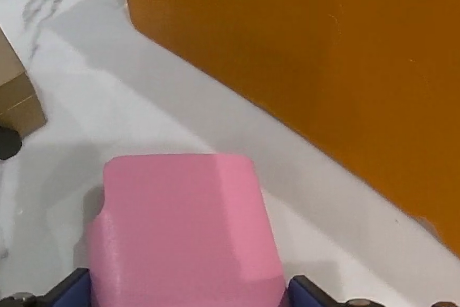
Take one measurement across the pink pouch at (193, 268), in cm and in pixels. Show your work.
Actual size ≈ 6.3 cm
Edges: (91, 279), (279, 259)
Apparent size = √((279 − 91)² + (279 − 259)²) = 189 px
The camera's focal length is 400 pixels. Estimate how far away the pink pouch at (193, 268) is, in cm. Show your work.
Depth = focal length × actual size / apparent size = 400 × 6.3 / 189 = 13.3 cm
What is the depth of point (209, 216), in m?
0.133
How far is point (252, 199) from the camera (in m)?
0.139
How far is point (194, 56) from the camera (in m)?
0.214
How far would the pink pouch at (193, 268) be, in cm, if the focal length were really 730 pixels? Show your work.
Depth = focal length × actual size / apparent size = 730 × 6.3 / 189 = 24.3 cm
